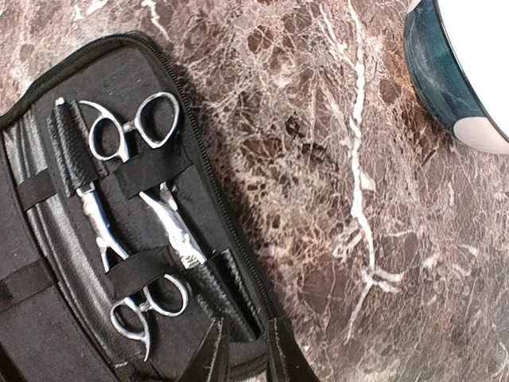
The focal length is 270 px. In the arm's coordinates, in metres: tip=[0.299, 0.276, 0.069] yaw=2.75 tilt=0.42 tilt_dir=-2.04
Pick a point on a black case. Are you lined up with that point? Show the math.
Black case: at (59, 336)
Spot straight below the gripper: (245, 285)
Offset right in the image ≈ -0.129 m
Offset up in the image ≈ -0.048 m
Image right, in the arm's axes = (cos(yaw), sin(yaw)) = (cos(2.75), sin(2.75)) = (-0.924, 0.382)
Image up, in the arm's axes = (-sin(yaw), cos(yaw)) = (-0.382, -0.924)
Move = offset right * image right + offset up * image up = -0.129 * (-0.924, 0.382) + (-0.048) * (-0.382, -0.924) = (0.138, -0.005) m
New position = tip + move = (0.299, 0.276) + (0.138, -0.005) = (0.437, 0.271) m
Distance to move = sqrt(0.138^2 + (-0.005)^2) = 0.138 m
Lined up (within 0.02 m)? 0.138 >= 0.02, so no
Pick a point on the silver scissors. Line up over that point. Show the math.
Silver scissors: at (180, 239)
Spot straight below the gripper: (245, 285)
Offset right in the image ≈ -0.034 m
Offset up in the image ≈ 0.026 m
Image right, in the arm's axes = (cos(yaw), sin(yaw)) = (cos(2.75), sin(2.75)) = (-0.924, 0.382)
Image up, in the arm's axes = (-sin(yaw), cos(yaw)) = (-0.382, -0.924)
Move = offset right * image right + offset up * image up = -0.034 * (-0.924, 0.382) + 0.026 * (-0.382, -0.924) = (0.021, -0.037) m
New position = tip + move = (0.299, 0.276) + (0.021, -0.037) = (0.320, 0.239) m
Distance to move = sqrt(0.021^2 + (-0.037)^2) = 0.043 m
Lined up before moving (within 0.02 m)? 0.043 >= 0.02, so no
